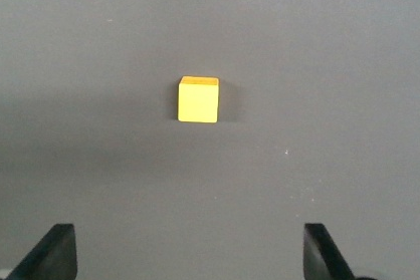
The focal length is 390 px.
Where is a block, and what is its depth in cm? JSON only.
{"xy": [198, 99], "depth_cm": 49.7}
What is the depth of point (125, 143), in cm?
57.0
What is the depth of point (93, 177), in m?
0.584
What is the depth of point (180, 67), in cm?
54.2
